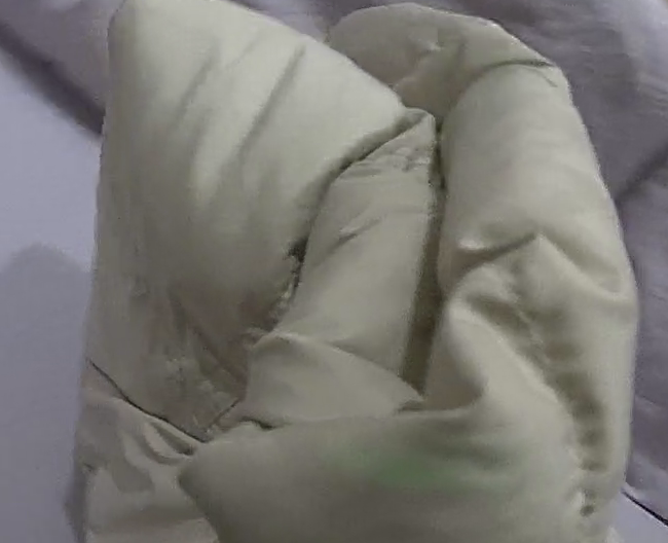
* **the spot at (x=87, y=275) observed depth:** 36 centimetres
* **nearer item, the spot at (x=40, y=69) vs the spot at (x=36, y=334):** the spot at (x=36, y=334)
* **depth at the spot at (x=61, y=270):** 35 centimetres
